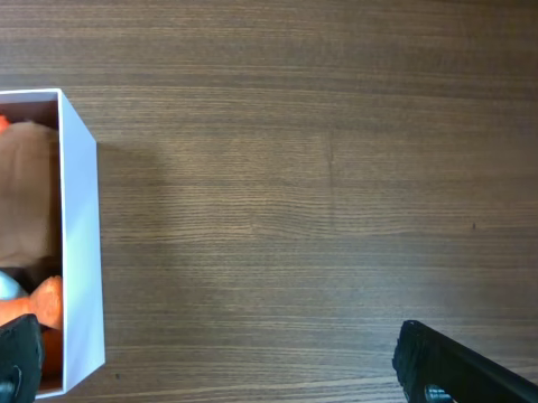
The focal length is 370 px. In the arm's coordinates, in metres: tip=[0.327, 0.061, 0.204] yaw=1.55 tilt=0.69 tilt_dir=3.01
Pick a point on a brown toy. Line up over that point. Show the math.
Brown toy: at (18, 218)
Going straight down, the gripper lands at: (201, 308)
Gap right in the image ≈ -0.121 m
Gap up in the image ≈ 0.056 m
Image right, in the arm's axes = (cos(yaw), sin(yaw)) = (cos(1.55), sin(1.55)) = (0.021, 1.000)
Image up, in the arm's axes = (-sin(yaw), cos(yaw)) = (-1.000, 0.021)
Move = gap right · image right + gap up · image up = -0.121 · (0.021, 1.000) + 0.056 · (-1.000, 0.021) = (-0.059, -0.120) m
New position = tip + move = (0.327, 0.061) + (-0.059, -0.120) = (0.268, -0.059) m
Length of the move = √((-0.059)² + (-0.120)²) = 0.134 m
Lined up before moving (within 0.02 m)? 0.134 ≥ 0.02, so no
